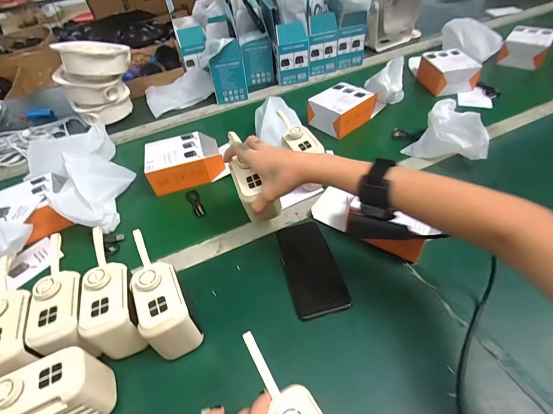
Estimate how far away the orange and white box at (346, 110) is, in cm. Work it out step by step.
Endpoints: (307, 110), (373, 110)
True size: about 15.2 cm
Size in pixels = 373 - 307 = 66 px
Focal length: about 310 px
Distance from the camera = focal length * true size / size in pixels = 310 * 15.2 / 66 = 71.4 cm
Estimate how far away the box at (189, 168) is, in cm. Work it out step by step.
Endpoints: (144, 173), (220, 153)
True size: about 15.8 cm
Size in pixels = sqrt((220 - 144)^2 + (173 - 153)^2) = 79 px
Distance from the camera = focal length * true size / size in pixels = 310 * 15.8 / 79 = 62.0 cm
